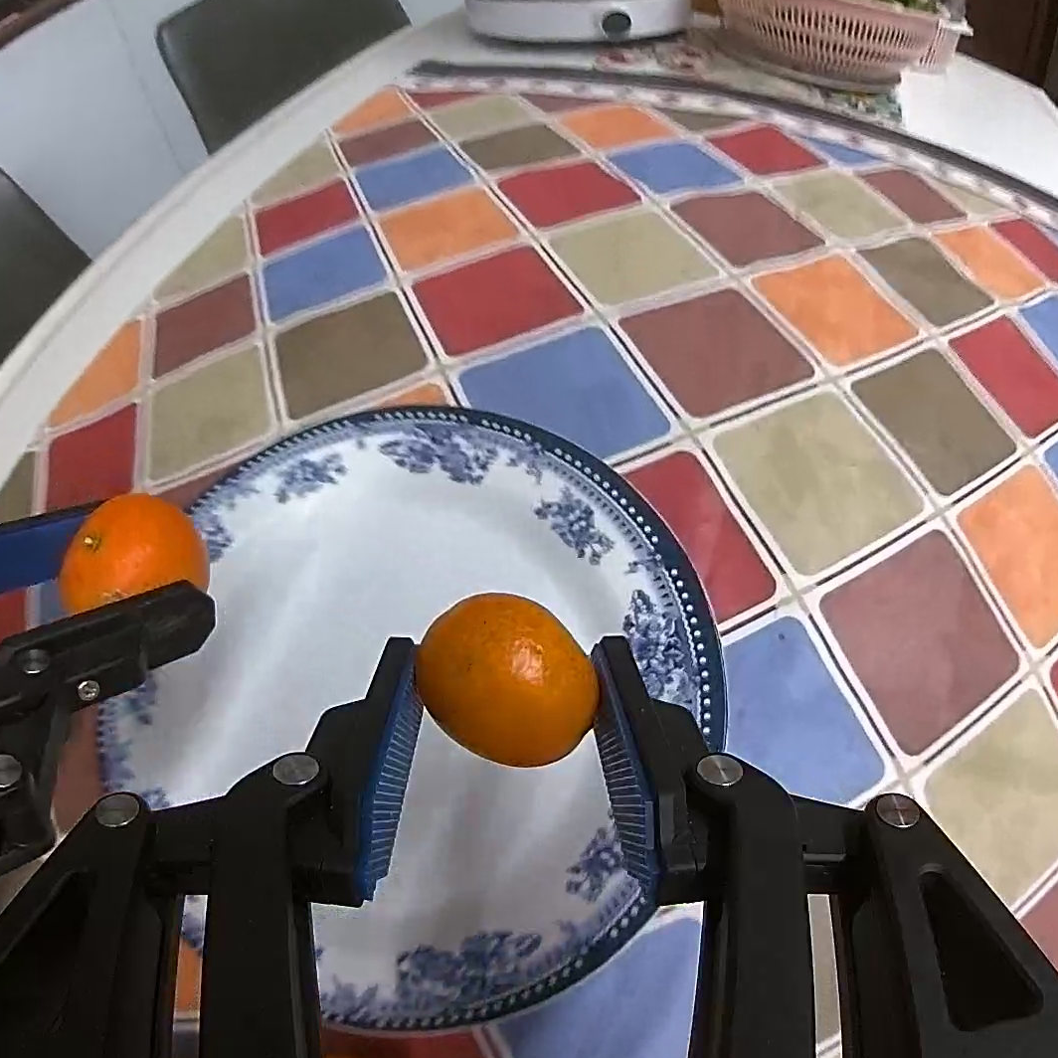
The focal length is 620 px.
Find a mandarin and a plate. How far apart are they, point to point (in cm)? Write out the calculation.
Mandarin: pixel (504, 677), depth ≈ 10.1 cm
Plate: pixel (338, 539), depth ≈ 21.9 cm
Gap in the image plane ≈ 6.3 cm
Depth gap = 21.9 - 10.1 = 11.8 cm
Distance = √(gap in the image plane² + depth gap²) = √(6.3² + 11.8²) = 13.4 cm
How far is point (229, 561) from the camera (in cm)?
21.7
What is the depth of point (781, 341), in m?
0.251
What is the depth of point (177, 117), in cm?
80.8
